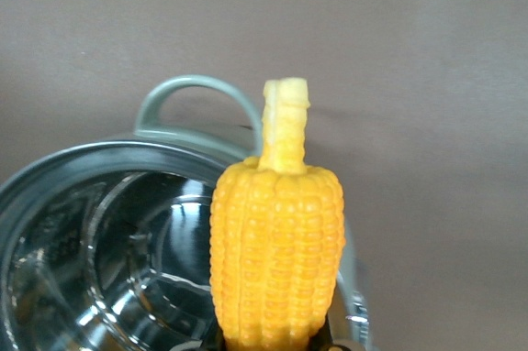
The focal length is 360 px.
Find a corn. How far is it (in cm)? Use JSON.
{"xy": [277, 247], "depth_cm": 10.9}
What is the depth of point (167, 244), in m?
0.297
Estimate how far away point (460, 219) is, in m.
0.295
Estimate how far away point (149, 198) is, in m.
0.272
